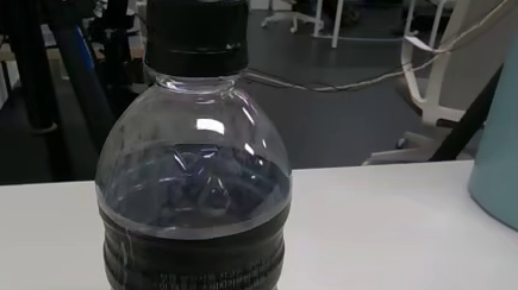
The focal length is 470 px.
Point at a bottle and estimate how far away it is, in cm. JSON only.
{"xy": [193, 200], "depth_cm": 13.6}
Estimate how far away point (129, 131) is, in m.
0.14
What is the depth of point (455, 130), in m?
0.93
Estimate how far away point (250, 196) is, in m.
0.14
